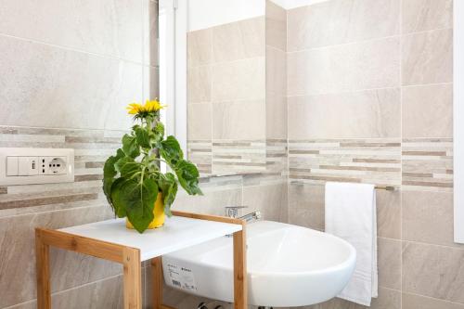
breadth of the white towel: 0.19 m
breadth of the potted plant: 0.26 m
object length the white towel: 0.48 m
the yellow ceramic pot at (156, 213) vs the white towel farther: the white towel
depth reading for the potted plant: 1.61 m
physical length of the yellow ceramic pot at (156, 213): 0.11 m
